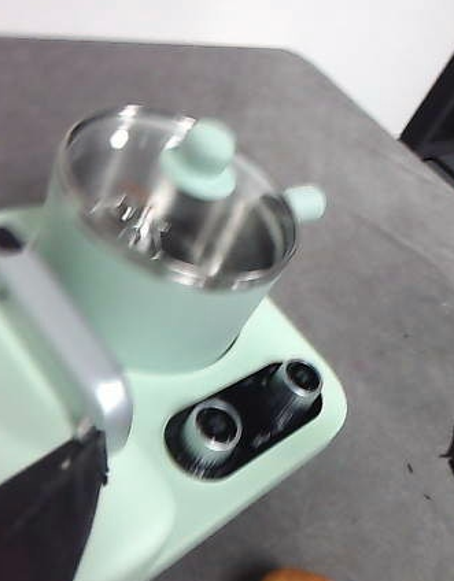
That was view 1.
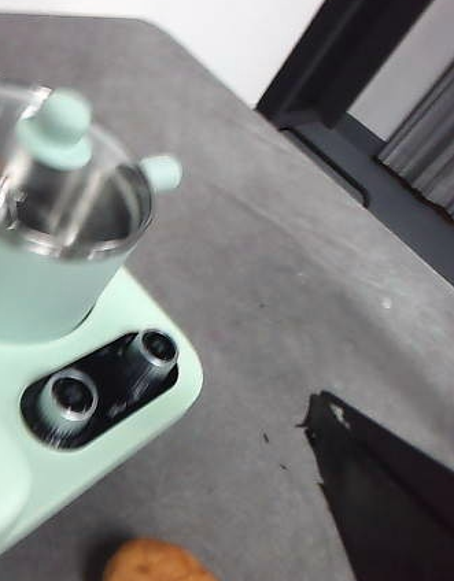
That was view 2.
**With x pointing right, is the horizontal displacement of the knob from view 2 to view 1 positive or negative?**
positive

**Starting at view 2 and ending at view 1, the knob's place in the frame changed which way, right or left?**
right

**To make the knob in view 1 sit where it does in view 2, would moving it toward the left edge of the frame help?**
yes

